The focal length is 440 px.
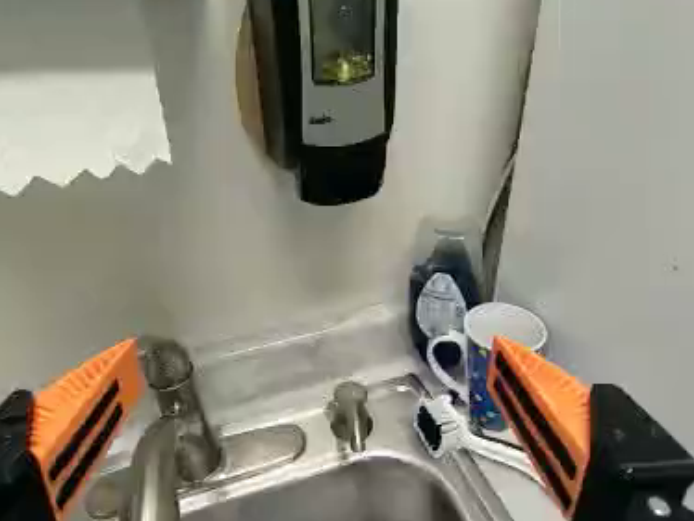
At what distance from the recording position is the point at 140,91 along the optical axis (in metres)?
0.236

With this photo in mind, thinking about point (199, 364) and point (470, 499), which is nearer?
point (470, 499)

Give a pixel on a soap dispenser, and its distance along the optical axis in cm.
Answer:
(342, 4), 33.7 cm

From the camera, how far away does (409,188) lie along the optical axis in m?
0.562

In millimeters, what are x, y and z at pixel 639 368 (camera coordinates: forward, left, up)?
(420, -262, -96)

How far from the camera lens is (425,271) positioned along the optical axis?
56.7 centimetres

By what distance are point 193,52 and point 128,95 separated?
19.5 cm

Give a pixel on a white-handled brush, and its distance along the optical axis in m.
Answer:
(442, 425), 0.522 m

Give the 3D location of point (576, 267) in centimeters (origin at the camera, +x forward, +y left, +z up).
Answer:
(46.7, -23.2, -0.7)

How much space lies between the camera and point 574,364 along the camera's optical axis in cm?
49.9

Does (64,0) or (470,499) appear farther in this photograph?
(470,499)

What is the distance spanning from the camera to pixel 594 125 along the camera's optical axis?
1.339 ft

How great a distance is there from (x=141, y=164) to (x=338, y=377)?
0.474m

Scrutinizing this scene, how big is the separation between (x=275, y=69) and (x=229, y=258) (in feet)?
0.788

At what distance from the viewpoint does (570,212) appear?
1.506ft

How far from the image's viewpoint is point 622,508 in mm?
114

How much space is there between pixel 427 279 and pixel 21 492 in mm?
495

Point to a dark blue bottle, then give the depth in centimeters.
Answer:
(442, 293), 55.7 centimeters

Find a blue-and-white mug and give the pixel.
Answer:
(503, 330)

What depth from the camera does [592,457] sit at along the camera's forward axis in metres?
0.122

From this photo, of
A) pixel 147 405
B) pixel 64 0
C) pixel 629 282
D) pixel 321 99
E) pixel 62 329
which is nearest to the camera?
pixel 64 0
